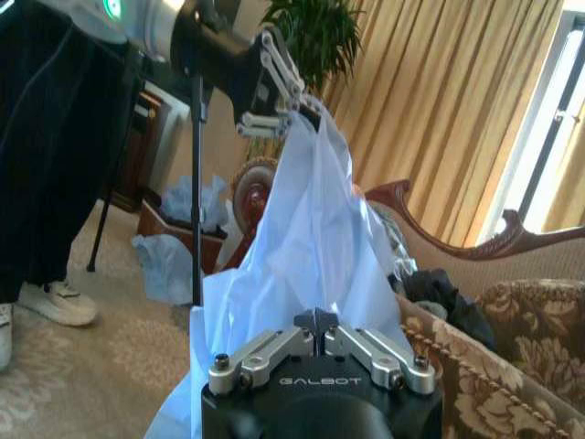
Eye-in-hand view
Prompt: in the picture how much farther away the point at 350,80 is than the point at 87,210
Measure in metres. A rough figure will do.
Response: I'd say 1.9m.

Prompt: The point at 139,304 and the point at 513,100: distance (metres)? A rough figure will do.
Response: Around 2.6m.

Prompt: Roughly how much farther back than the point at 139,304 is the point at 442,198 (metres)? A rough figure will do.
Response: About 1.2m further away.

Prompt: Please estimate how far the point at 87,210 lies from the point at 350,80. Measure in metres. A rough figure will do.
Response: Somewhere around 2.4m.

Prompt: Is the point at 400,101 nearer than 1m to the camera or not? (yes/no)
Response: No.

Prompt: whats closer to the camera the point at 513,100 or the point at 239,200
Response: The point at 239,200 is closer to the camera.

